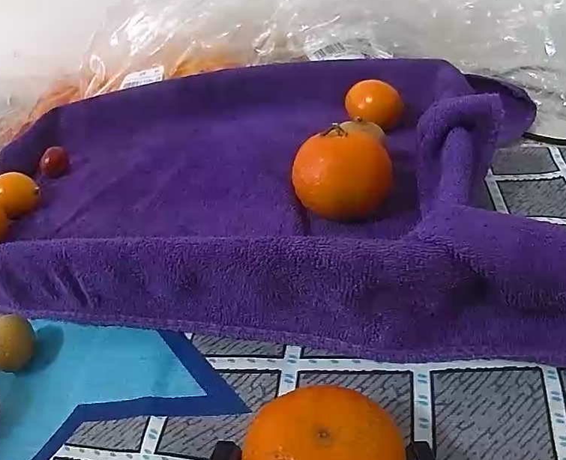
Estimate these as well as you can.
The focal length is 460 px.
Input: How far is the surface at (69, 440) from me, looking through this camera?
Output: The surface at (69, 440) sits about 5.4 in away.
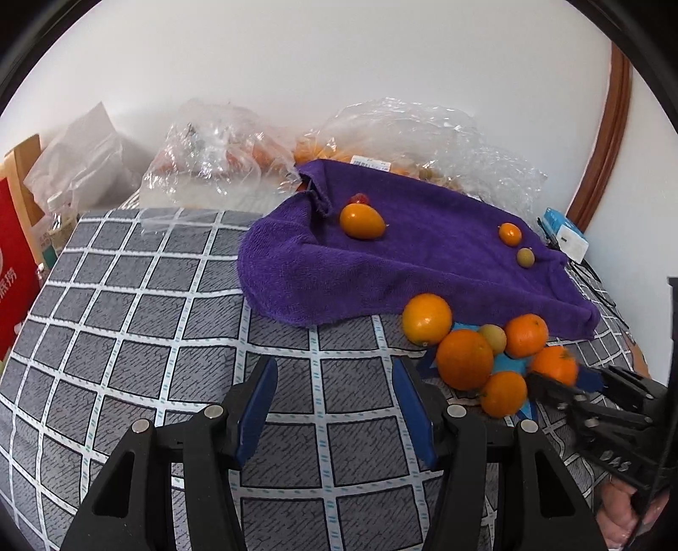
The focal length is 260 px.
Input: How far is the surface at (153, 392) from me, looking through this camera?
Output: The surface at (153, 392) sits about 4.2 in away.
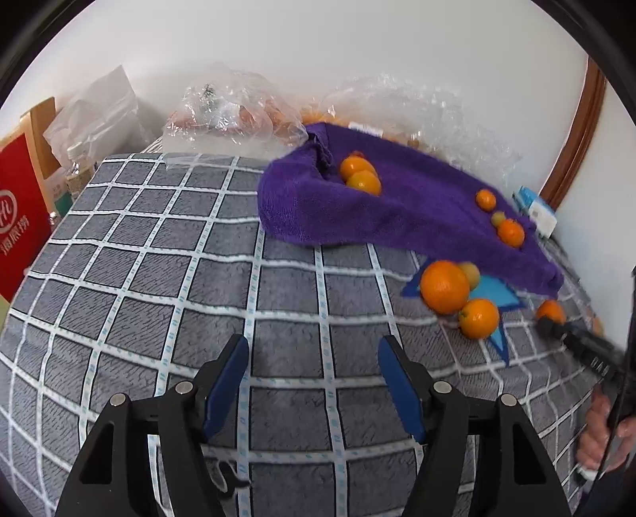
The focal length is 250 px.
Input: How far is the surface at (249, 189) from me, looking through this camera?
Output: The surface at (249, 189) sits about 8.2 in away.
